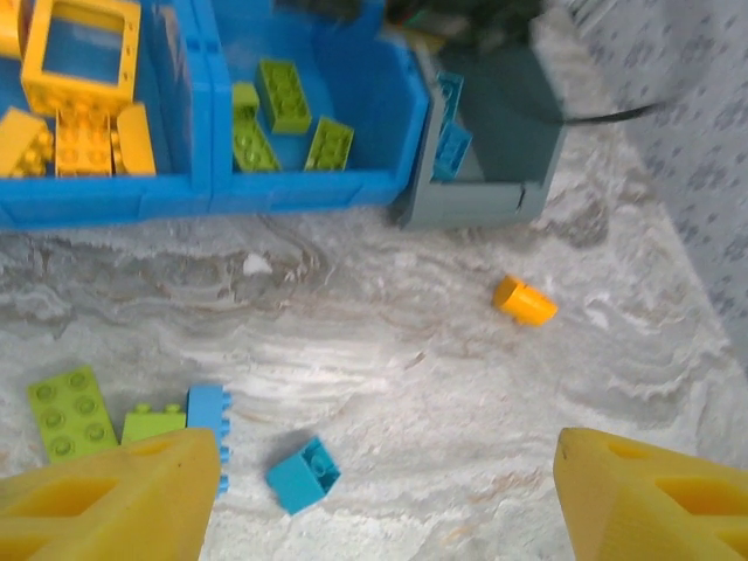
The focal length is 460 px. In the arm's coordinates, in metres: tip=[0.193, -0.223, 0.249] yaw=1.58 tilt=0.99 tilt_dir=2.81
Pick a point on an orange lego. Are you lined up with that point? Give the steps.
Orange lego: pixel (525, 299)
Where the gripper would land if it went straight down: (219, 488)
Error right in the picture ≈ 0.236 m
Error up in the picture ≈ 0.159 m
Picture right, in the arm's axes = (cos(yaw), sin(yaw)) = (cos(1.58), sin(1.58)) = (-0.009, 1.000)
Picture up, in the arm's axes = (-sin(yaw), cos(yaw)) = (-1.000, -0.009)
Move = error right * picture right + error up * picture up = 0.236 * (-0.009, 1.000) + 0.159 * (-1.000, -0.009) = (-0.161, 0.235) m
Target = tip + move = (0.193, -0.223) + (-0.161, 0.235) = (0.032, 0.012) m
Distance to move = sqrt((-0.161)^2 + 0.235^2) = 0.285 m
Lined up (within 0.02 m)? 0.285 >= 0.02, so no
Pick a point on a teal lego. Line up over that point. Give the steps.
Teal lego: pixel (302, 473)
Where the gripper would land if it went straight down: (219, 488)
Error right in the picture ≈ 0.044 m
Error up in the picture ≈ 0.009 m
Picture right, in the arm's axes = (cos(yaw), sin(yaw)) = (cos(1.58), sin(1.58)) = (-0.009, 1.000)
Picture up, in the arm's axes = (-sin(yaw), cos(yaw)) = (-1.000, -0.009)
Move = error right * picture right + error up * picture up = 0.044 * (-0.009, 1.000) + 0.009 * (-1.000, -0.009) = (-0.009, 0.044) m
Target = tip + move = (0.193, -0.223) + (-0.009, 0.044) = (0.184, -0.179) m
Distance to move = sqrt((-0.009)^2 + 0.044^2) = 0.045 m
Lined up already (within 0.02 m)? 0.045 >= 0.02, so no
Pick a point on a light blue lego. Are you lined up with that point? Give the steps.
Light blue lego: pixel (208, 409)
Where the gripper would land if it went straight down: (219, 488)
Error right in the picture ≈ -0.017 m
Error up in the picture ≈ 0.042 m
Picture right, in the arm's axes = (cos(yaw), sin(yaw)) = (cos(1.58), sin(1.58)) = (-0.009, 1.000)
Picture up, in the arm's axes = (-sin(yaw), cos(yaw)) = (-1.000, -0.009)
Move = error right * picture right + error up * picture up = -0.017 * (-0.009, 1.000) + 0.042 * (-1.000, -0.009) = (-0.042, -0.017) m
Target = tip + move = (0.193, -0.223) + (-0.042, -0.017) = (0.151, -0.240) m
Distance to move = sqrt((-0.042)^2 + (-0.017)^2) = 0.045 m
Lined up (within 0.02 m)? 0.045 >= 0.02, so no
